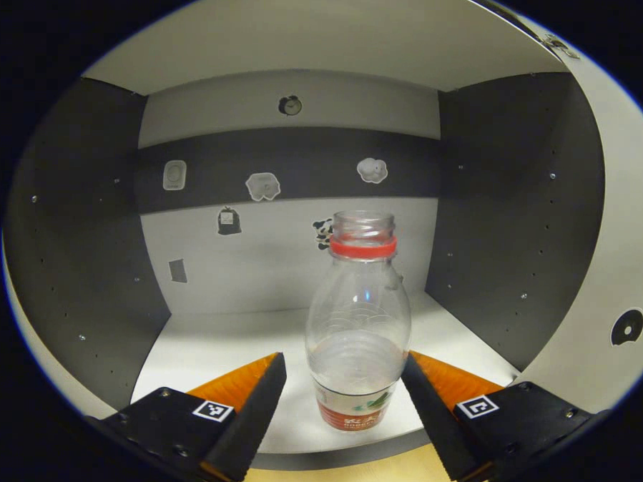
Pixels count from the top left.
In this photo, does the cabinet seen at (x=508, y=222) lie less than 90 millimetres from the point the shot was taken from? no
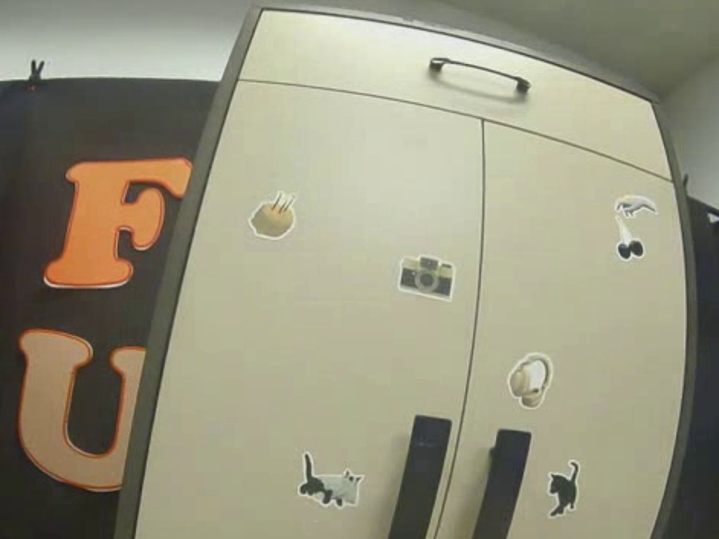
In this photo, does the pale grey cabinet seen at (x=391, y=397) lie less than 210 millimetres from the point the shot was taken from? no
